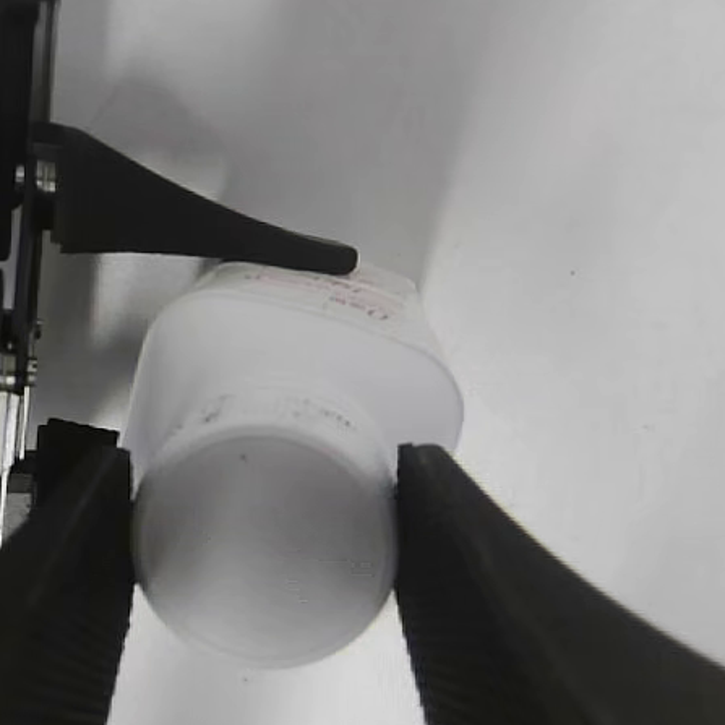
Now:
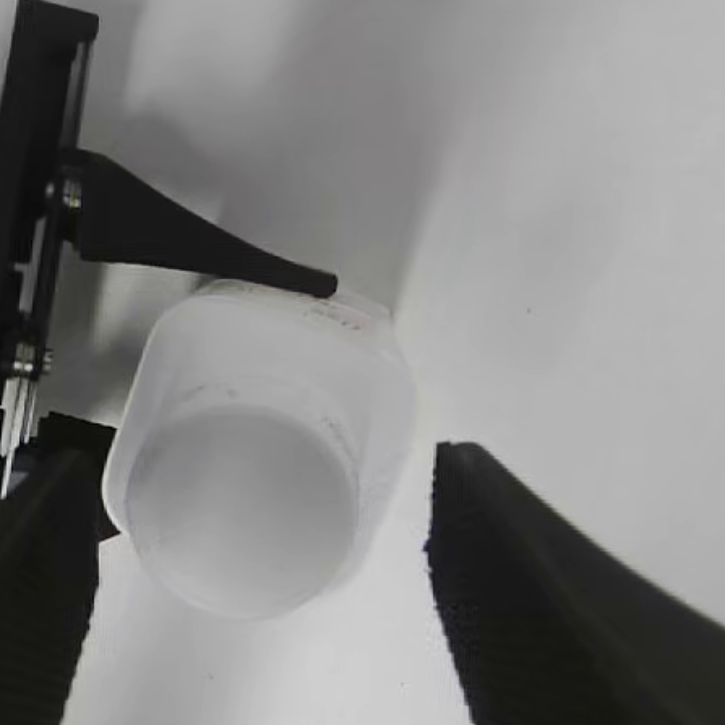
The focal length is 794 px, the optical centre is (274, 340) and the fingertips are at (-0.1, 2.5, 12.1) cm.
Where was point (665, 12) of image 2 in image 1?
out of view
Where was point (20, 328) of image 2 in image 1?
[0, 334]
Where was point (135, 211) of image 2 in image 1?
[118, 197]
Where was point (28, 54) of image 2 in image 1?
out of view
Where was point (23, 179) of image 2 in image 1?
out of view
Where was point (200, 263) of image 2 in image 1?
[199, 248]
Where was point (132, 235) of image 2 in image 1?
[119, 223]
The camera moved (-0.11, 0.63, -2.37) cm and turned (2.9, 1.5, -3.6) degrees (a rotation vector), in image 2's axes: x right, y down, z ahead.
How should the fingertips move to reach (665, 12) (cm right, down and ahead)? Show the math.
In image 1: out of view, so can't triangulate
Depth ≈ 21.9 cm
Right of the camera = (x - centre x) * depth / focal length = (665 - 274) * 21.9 / 794 = 10.8 cm
Down from the camera = (y - centre y) * depth / focal length = (12 - 340) * 21.9 / 794 = -9.0 cm
From the fingertips = (right, down, depth) - fingertips = (10.8, -9.0, 21.9) - (-0.1, 2.5, 12.1) = (10.9, -11.5, 9.8) cm
Between the fingers? no
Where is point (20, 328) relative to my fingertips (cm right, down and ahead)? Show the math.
In image 1: (0, 334)
Lens distortion: small
Corrected for the turn = (0, 334) rotated by (-2.9, -1.5, 3.6) degrees = (-24, 356)
Disparity in x = -24 - 20 = -44 px
Pixels from centre = -24 - 274 = -298 px
Depth = (focal length * move right - pixels from centre * move ahead) / disparity = (794 * (-0.11) - (-298) * (-2.37)) / (-44) = (-87.34 - 706.26) / (-44) = -793.6 / (-44) = 18.0 cm
Right of the camera = (x - centre x) * depth / focal length = (20 - 274) * 18.0 / 794 = -5.8 cm
Down from the camera = (y - centre y) * depth / focal length = (328 - 340) * 18.0 / 794 = -0.3 cm
From the fingertips = (right, down, depth) - fingertips = (-5.8, -0.3, 18.0) - (-0.1, 2.5, 12.1) = (-5.7, -2.8, 5.9) cm
Between the fingers? no
